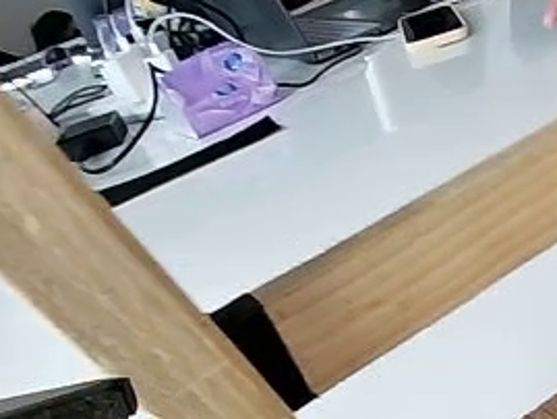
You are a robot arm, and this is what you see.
**Question:** Find out if the spot at (462, 222) is farther than 180 millimetres from the camera
(yes/no)
**Answer:** No.

**Question:** Find out if the spot at (512, 241) is farther than 81 millimetres from the camera
(yes/no)
**Answer:** Yes.

**Question:** Find out if the spot at (226, 337) is farther than 49 millimetres from the camera
(yes/no)
**Answer:** Yes.

